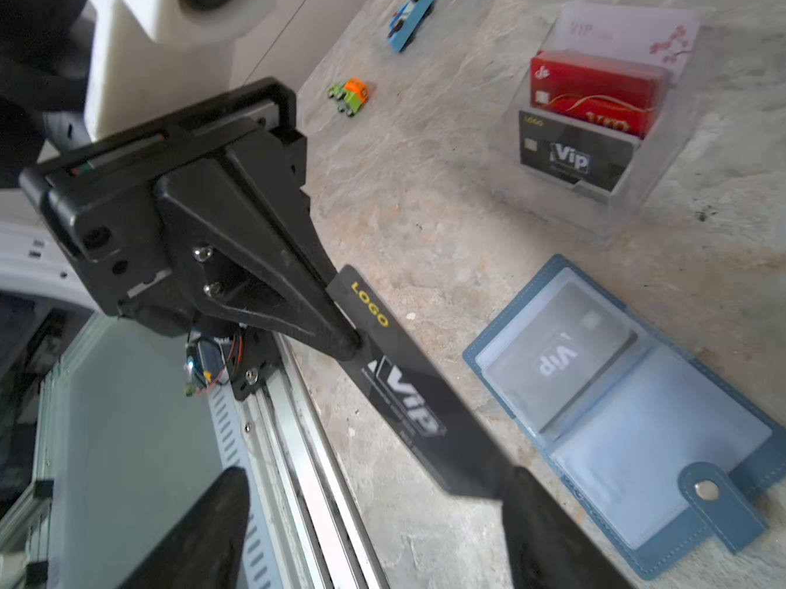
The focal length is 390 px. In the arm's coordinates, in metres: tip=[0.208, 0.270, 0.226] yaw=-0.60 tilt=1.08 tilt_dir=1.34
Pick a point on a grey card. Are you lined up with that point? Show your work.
Grey card: at (564, 359)
Going straight down, the gripper lands at: (449, 492)
Error right in the image ≈ 0.026 m
Error up in the image ≈ 0.074 m
Image right, in the arm's axes = (cos(yaw), sin(yaw)) = (cos(-0.60), sin(-0.60)) = (0.825, -0.565)
Image up, in the arm's axes = (-sin(yaw), cos(yaw)) = (0.565, 0.825)
Move = error right × image right + error up × image up = 0.026 × (0.825, -0.565) + 0.074 × (0.565, 0.825) = (0.063, 0.046) m
Target = tip + move = (0.208, 0.270) + (0.063, 0.046) = (0.271, 0.316) m
Length of the move = √(0.063² + 0.046²) = 0.078 m
Lined up (within 0.02 m)? 0.078 ≥ 0.02, so no
